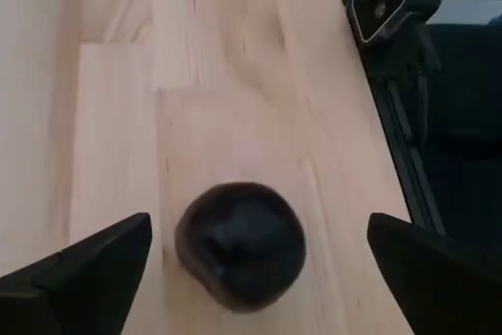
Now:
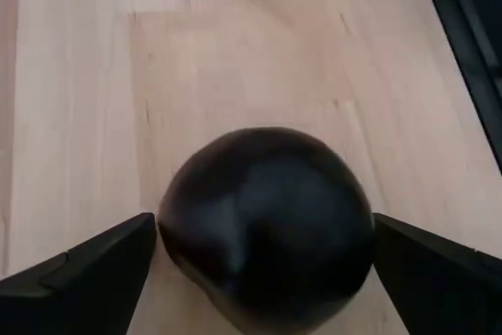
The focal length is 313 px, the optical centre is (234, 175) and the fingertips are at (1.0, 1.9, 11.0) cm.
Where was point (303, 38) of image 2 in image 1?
[279, 113]
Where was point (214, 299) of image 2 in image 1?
[209, 285]
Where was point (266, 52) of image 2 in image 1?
[253, 123]
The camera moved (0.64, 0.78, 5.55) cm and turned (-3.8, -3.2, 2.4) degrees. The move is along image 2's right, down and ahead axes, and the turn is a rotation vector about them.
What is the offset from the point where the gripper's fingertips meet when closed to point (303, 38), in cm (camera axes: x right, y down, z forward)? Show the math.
Same point in image 1: (279, 113)
Lens distortion: small
Corrected for the turn = (279, 113) rotated by (3.8, 3.2, -2.4) degrees = (295, 88)
Parallax in y = 88 − 38 = 50 px
Pixels from centre = 88 − 175 = -87 px
Depth = (focal length × move down − pixels from centre × move ahead) / parallax = (313 × 0.78 − (-87) × 5.55) / 50 = (244.14 − (-482.85)) / 50 = 726.99 / 50 = 14.5 cm
Right of the camera = (x − centre x) × depth / focal length = (303 − 234) × 14.5 / 313 = 3.2 cm
Down from the camera = (y − centre y) × depth / focal length = (38 − 175) × 14.5 / 313 = -6.3 cm
Offset = (right, down, depth) − fingertips = (3.2, -6.3, 14.5) − (1.0, 1.9, 11.0) = (2.2, -8.2, 3.5) cm
Between the fingers? no
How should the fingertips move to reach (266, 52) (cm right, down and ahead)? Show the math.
Same point in image 1: (253, 123)
Lens distortion: small
Corrected for the turn = (253, 123) rotated by (3.8, 3.2, -2.4) degrees = (268, 100)
Parallax in y = 100 − 52 = 48 px
Pixels from centre = 100 − 175 = -75 px
Depth = (focal length × move down − pixels from centre × move ahead) / parallax = (313 × 0.78 − (-75) × 5.55) / 48 = (244.14 − (-416.25)) / 48 = 660.39 / 48 = 13.8 cm
Right of the camera = (x − centre x) × depth / focal length = (266 − 234) × 13.8 / 313 = 1.4 cm
Down from the camera = (y − centre y) × depth / focal length = (52 − 175) × 13.8 / 313 = -5.4 cm
Offset = (right, down, depth) − fingertips = (1.4, -5.4, 13.8) − (1.0, 1.9, 11.0) = (0.4, -7.3, 2.8) cm
Between the fingers? no
